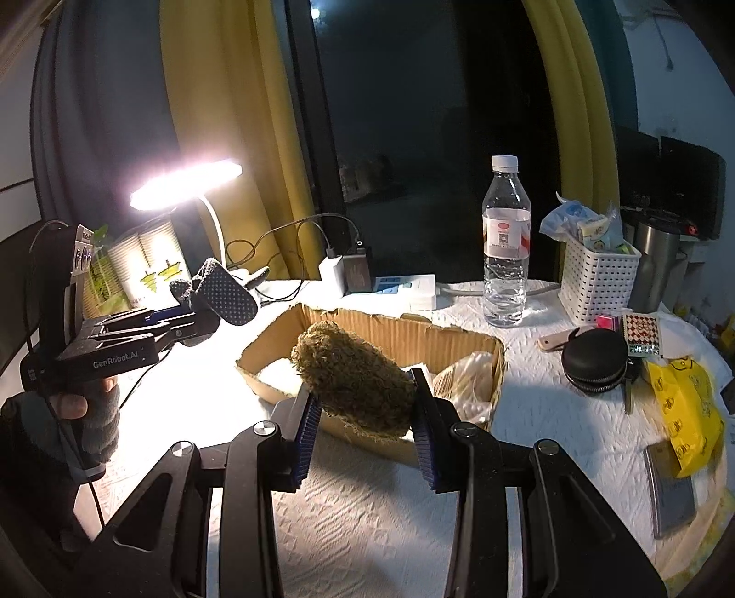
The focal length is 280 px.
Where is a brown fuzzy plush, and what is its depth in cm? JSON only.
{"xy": [356, 382], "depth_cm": 9.6}
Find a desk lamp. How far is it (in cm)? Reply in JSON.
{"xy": [174, 187], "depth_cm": 27.5}
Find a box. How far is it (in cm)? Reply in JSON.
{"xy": [409, 339], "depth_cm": 30.2}
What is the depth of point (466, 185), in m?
0.797
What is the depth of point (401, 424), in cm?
10.0
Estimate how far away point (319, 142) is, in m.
0.706
